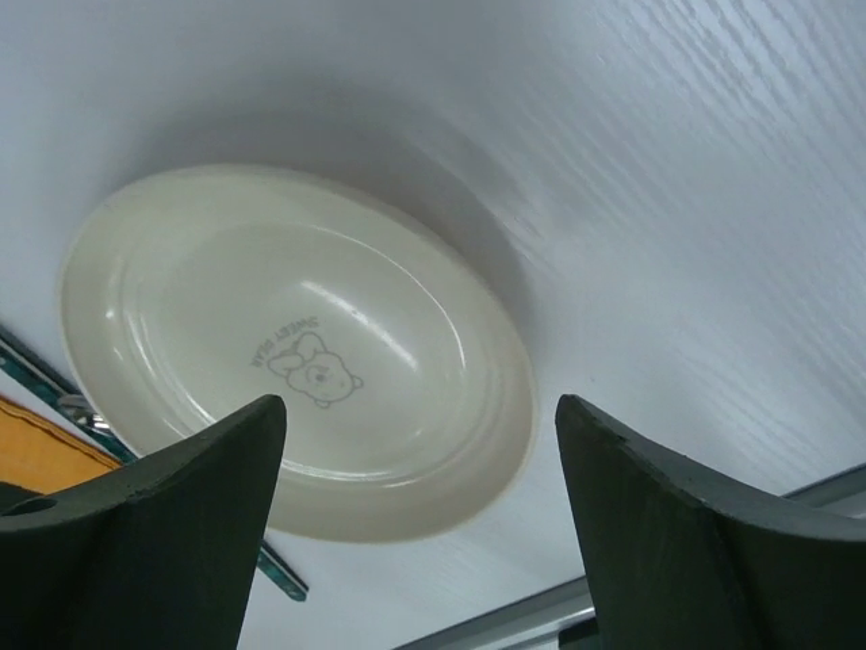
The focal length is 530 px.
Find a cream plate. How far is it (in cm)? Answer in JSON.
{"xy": [223, 285], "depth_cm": 21.8}
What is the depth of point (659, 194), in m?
0.17
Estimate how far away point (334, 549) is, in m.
0.33
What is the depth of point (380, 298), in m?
0.21
